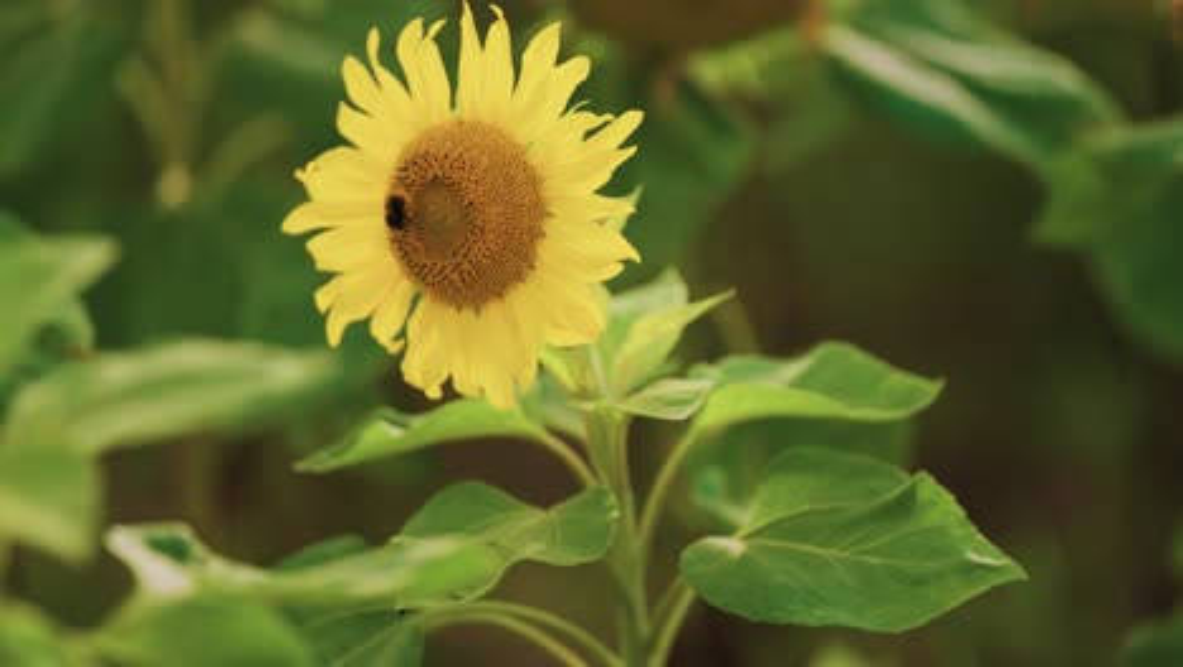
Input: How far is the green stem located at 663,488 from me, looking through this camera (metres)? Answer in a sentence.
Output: Seen from the camera, the green stem located at 663,488 lies at a depth of 1.43 m.
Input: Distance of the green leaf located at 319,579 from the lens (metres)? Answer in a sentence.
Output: The green leaf located at 319,579 sits 1.11 m from the camera.
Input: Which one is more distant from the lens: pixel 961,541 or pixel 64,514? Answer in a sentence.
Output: Of the pair pixel 961,541 and pixel 64,514, the one farther out is pixel 961,541.
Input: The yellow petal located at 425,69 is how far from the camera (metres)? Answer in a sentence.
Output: The camera is separated from the yellow petal located at 425,69 by 1.24 m.
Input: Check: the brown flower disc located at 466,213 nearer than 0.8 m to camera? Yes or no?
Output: No.
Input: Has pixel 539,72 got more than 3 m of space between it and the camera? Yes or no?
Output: No.
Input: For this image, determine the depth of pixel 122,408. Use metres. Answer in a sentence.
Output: From where the picture was taken, pixel 122,408 is about 1.10 m away.
